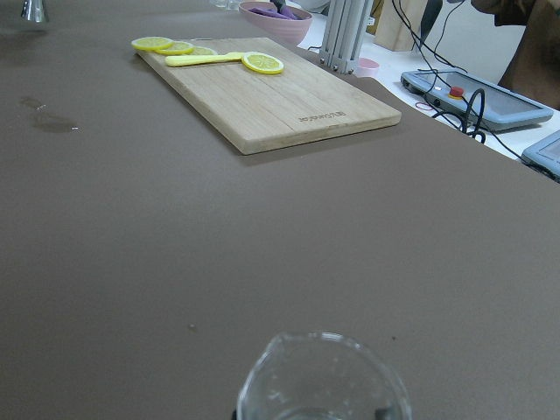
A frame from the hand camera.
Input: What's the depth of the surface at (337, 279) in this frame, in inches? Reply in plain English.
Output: I'd estimate 11.5 inches.
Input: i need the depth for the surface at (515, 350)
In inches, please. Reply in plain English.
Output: It's about 10.4 inches away.
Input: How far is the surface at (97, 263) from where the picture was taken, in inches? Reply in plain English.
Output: Depth: 10.6 inches.
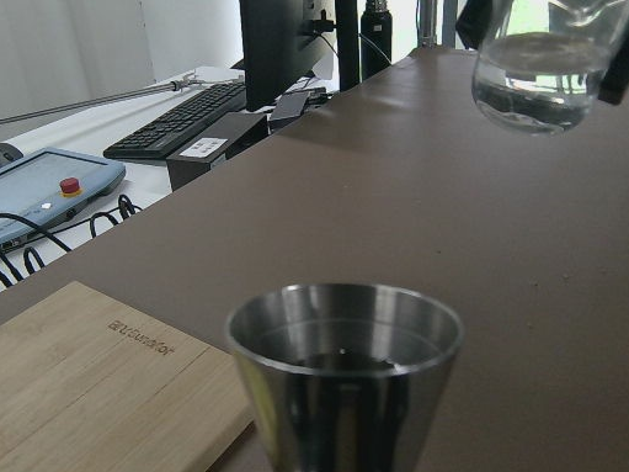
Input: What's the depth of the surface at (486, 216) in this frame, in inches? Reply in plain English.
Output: I'd estimate 24.6 inches.
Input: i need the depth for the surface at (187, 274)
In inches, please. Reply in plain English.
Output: It's about 22.0 inches away.
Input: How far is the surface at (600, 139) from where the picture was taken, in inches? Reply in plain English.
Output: Depth: 30.9 inches.
